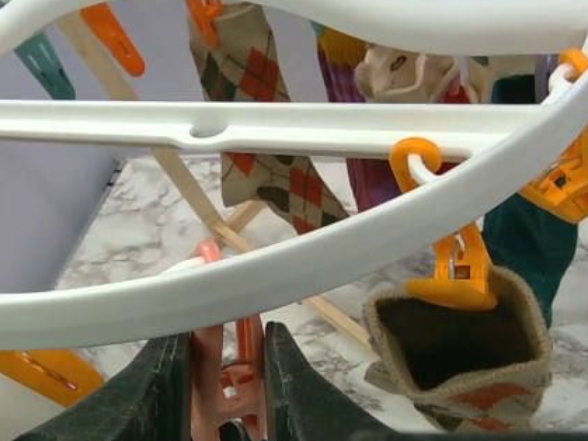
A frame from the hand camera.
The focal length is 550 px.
greater camera distance (the spot at x=504, y=127, the spot at x=47, y=172) ... The spot at x=47, y=172.
farther one between the spot at x=505, y=80 and the spot at x=453, y=193 ... The spot at x=505, y=80.
the spot at x=244, y=115 observed depth ... 158 mm.
the spot at x=52, y=336 depth value ... 110 mm.
the spot at x=489, y=17 camera depth ... 182 mm.
